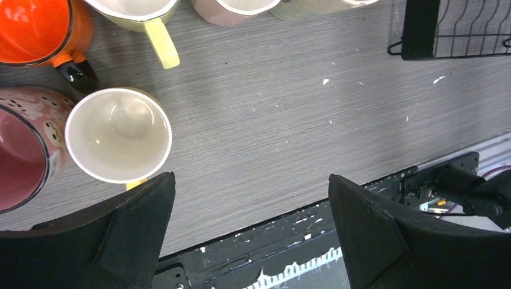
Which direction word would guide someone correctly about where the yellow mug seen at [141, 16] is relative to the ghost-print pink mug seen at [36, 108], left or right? right
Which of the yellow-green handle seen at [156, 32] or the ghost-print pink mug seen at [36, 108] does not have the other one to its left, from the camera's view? the ghost-print pink mug
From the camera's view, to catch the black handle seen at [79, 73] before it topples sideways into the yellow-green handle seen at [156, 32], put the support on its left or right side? right
